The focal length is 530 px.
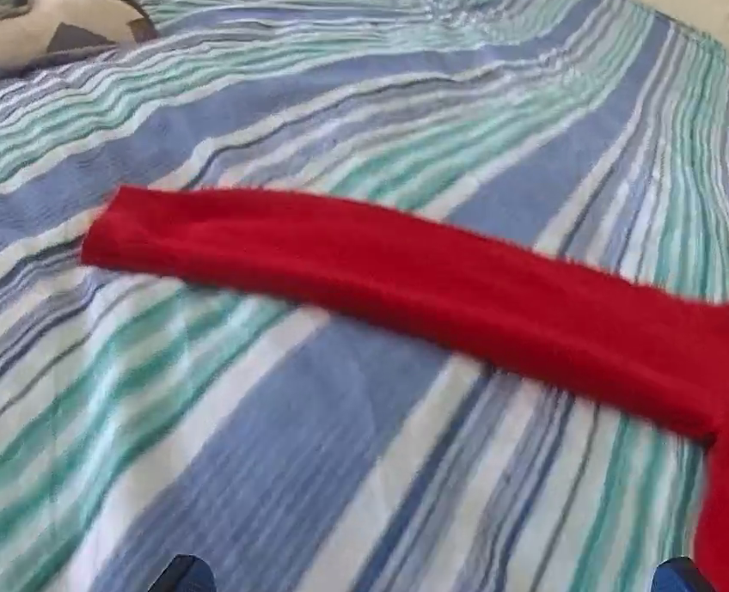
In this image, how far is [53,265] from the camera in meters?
0.22

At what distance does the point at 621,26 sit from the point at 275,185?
1317 mm

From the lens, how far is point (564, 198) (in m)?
0.40

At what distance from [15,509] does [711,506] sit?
0.964ft

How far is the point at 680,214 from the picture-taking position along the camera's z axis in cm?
48.2

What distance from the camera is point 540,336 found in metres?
0.23

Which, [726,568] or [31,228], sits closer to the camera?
[726,568]

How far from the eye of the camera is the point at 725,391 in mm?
261

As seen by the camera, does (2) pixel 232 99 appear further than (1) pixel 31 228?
Yes

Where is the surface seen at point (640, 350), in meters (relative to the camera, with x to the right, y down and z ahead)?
(0.146, 0.024, 0.257)

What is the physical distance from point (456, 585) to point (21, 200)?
28.2cm

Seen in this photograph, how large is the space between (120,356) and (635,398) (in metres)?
0.23

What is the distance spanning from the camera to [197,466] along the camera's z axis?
0.547 ft

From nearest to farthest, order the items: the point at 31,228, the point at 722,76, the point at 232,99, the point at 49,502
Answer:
the point at 49,502 → the point at 31,228 → the point at 232,99 → the point at 722,76

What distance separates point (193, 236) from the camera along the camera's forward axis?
0.828 feet

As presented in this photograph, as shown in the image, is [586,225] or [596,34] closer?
[586,225]

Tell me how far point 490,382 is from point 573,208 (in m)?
0.22

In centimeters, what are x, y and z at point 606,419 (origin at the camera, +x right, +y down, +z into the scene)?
(11.5, 5.6, 23.0)

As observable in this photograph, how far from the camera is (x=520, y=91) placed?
62.4cm

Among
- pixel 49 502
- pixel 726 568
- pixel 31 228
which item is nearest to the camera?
pixel 49 502

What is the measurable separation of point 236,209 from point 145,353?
0.350ft

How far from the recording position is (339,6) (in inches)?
29.34

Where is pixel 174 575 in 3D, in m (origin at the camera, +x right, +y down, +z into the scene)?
(-0.038, 0.050, 0.086)
